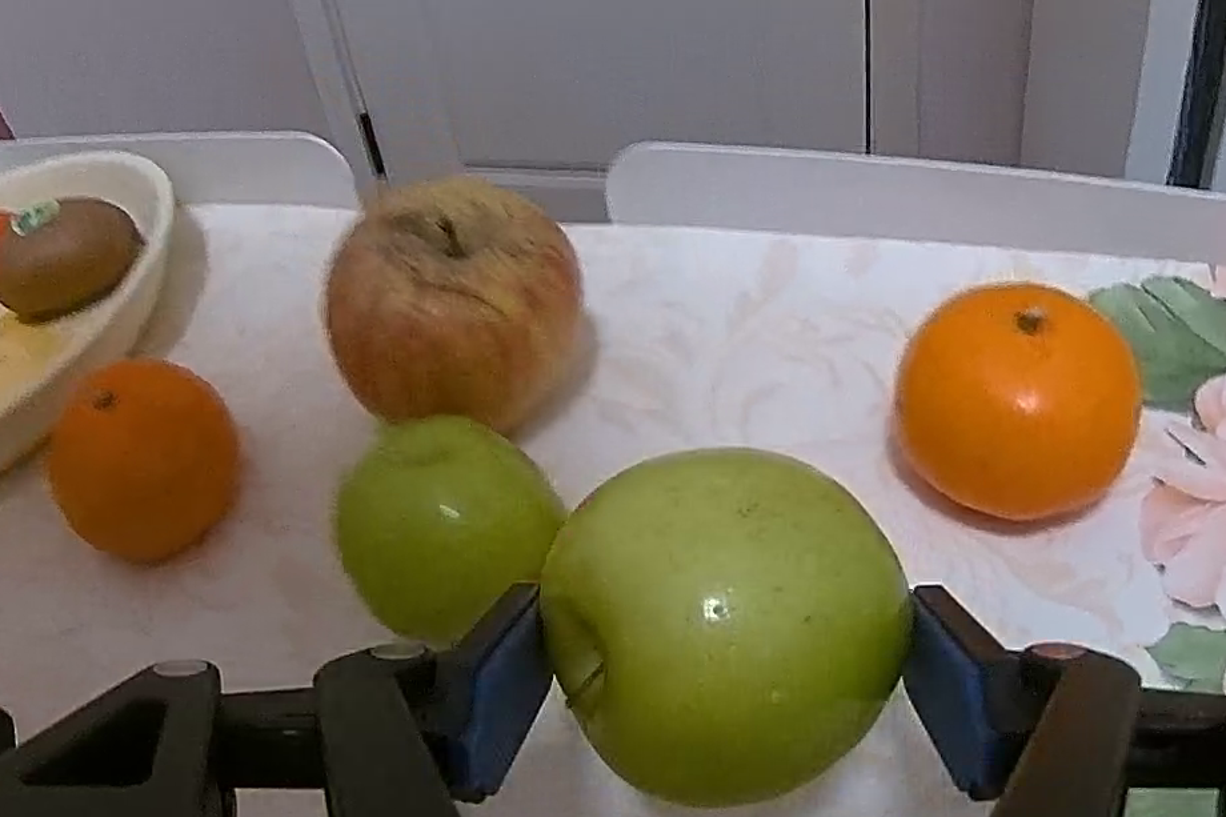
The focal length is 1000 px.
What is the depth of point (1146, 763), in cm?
8.8
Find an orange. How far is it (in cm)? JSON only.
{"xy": [1021, 388], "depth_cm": 21.7}
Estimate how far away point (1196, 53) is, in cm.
32.5
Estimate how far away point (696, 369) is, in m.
0.29
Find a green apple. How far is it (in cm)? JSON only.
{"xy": [724, 599], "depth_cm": 11.5}
